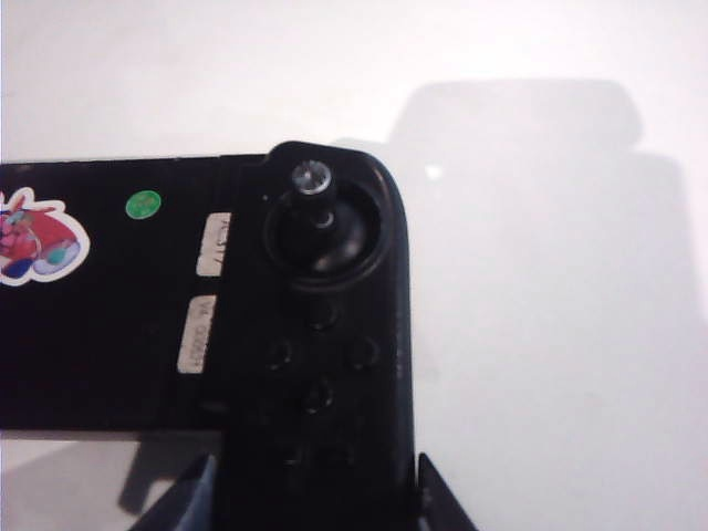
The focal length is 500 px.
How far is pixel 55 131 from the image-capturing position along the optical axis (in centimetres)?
19.1

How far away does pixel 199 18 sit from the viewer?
21.1 cm

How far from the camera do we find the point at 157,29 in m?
0.210

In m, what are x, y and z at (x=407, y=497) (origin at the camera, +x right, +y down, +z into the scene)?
(0.009, 0.042, 0.091)

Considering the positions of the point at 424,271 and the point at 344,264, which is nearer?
the point at 344,264

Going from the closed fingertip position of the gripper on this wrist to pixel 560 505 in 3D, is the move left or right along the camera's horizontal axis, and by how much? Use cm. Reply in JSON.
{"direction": "right", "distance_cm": 5.8}

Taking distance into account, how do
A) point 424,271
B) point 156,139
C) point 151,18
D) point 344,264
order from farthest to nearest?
1. point 151,18
2. point 156,139
3. point 424,271
4. point 344,264

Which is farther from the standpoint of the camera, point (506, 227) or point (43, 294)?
point (506, 227)

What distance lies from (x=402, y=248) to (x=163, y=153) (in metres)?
0.108

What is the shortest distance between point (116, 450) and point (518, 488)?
0.107 m

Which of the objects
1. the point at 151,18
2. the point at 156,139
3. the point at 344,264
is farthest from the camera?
the point at 151,18

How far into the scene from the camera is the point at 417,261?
0.154m

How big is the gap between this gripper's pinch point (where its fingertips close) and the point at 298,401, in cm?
1.2

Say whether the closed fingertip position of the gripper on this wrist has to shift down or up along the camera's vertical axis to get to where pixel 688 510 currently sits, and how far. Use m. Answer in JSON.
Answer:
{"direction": "down", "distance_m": 0.022}

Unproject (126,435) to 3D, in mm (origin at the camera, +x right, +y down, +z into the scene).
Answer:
(-63, 46, 136)

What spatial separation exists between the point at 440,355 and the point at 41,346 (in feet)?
0.337

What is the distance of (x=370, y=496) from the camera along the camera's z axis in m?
0.091

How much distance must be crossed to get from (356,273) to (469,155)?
77 mm

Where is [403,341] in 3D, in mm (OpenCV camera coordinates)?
(9, 17, 108)

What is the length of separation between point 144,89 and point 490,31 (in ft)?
0.443

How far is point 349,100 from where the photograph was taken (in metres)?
0.184

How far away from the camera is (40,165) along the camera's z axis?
0.151 metres

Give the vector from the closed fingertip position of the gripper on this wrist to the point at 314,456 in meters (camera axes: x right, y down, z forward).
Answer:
(0.000, -0.001, -0.001)

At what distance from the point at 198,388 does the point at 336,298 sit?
35 mm

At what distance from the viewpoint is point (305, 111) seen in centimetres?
18.4

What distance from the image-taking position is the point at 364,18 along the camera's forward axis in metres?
0.202

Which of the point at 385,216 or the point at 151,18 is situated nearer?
the point at 385,216
